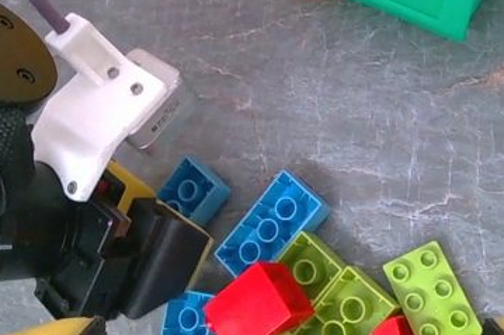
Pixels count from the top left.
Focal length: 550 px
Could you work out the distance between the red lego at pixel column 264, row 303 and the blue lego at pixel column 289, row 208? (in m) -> approximately 0.066m
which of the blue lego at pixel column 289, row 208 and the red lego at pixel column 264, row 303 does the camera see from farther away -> the blue lego
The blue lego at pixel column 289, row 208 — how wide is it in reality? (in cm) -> approximately 2.9cm
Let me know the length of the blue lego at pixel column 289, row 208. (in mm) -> approximately 65mm
